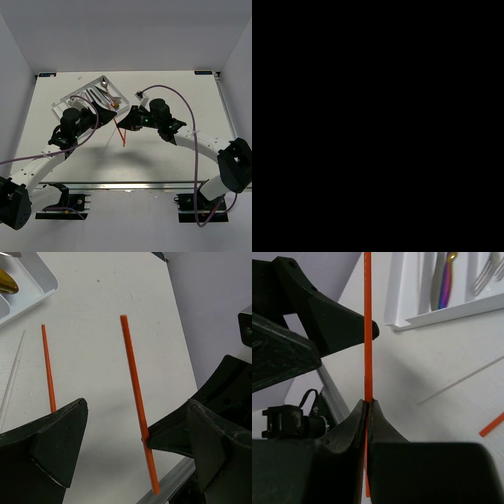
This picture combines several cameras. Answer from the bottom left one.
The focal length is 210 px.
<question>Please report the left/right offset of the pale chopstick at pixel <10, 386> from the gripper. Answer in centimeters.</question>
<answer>My estimate is 17.6 cm left.</answer>
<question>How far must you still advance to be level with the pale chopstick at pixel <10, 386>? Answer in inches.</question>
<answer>Something like 3.4 in.</answer>
